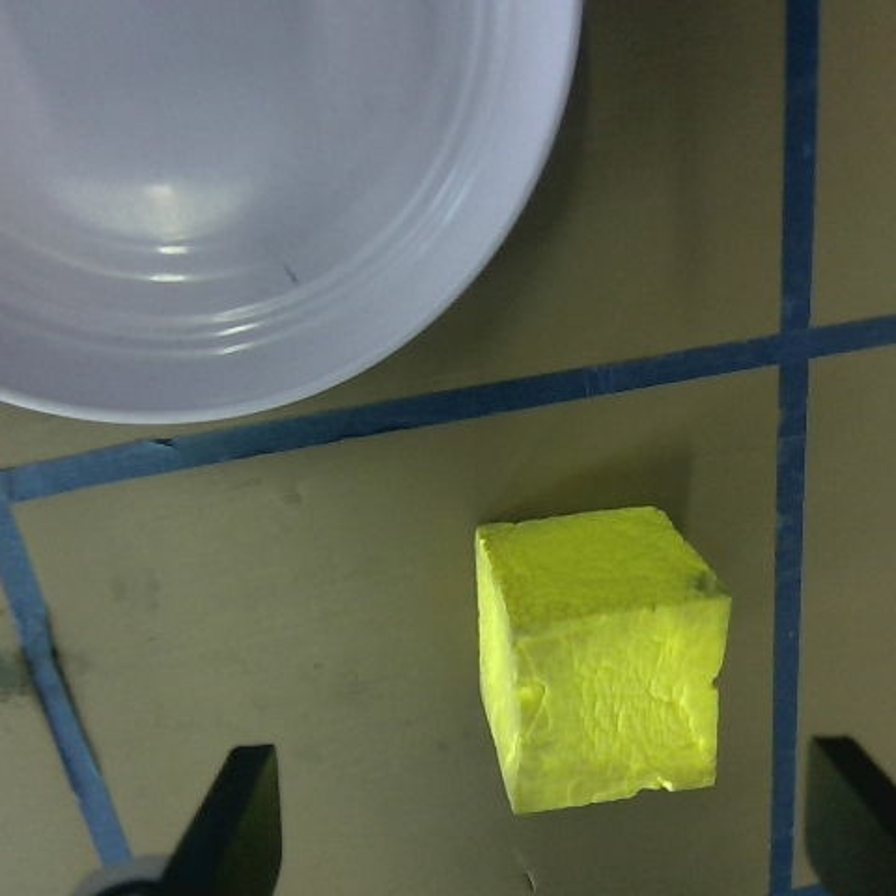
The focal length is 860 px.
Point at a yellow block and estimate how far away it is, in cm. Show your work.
Location: (600, 682)
Edges: (589, 512), (624, 799)
Apparent size = √((624 − 589)² + (799 − 512)²) = 289 px
True size ≈ 8.3 cm
Distance from the camera = focal length × true size / apparent size = 860 × 8.3 / 289 = 24.7 cm
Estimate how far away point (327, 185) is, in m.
0.224
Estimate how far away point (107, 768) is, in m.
0.278
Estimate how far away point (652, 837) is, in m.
0.330
